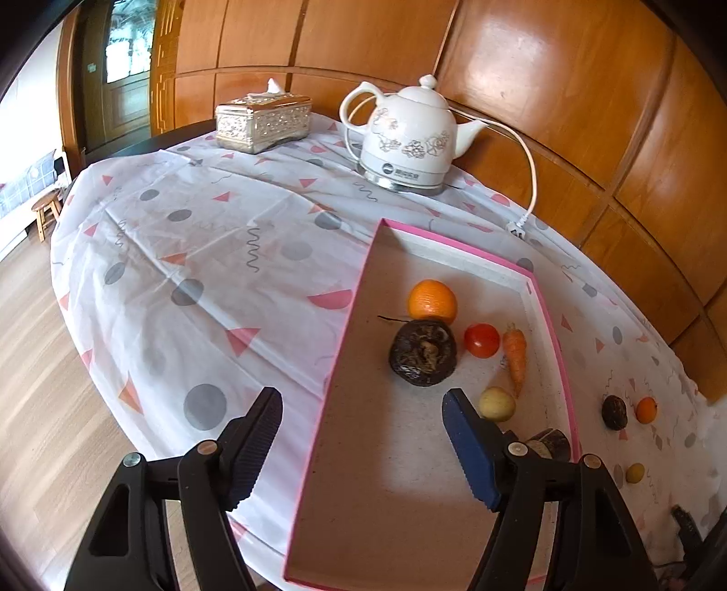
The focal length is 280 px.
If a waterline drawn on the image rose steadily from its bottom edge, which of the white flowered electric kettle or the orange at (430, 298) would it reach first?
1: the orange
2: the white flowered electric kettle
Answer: 1
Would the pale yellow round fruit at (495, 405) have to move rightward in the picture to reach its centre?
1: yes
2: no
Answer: 2
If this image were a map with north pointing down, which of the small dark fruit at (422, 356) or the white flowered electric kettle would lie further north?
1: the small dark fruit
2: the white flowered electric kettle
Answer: 1
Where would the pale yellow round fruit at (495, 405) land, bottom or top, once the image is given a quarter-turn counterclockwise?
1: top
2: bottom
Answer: 1
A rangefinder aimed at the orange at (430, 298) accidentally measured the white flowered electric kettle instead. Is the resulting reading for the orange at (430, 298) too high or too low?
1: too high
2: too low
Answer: 1
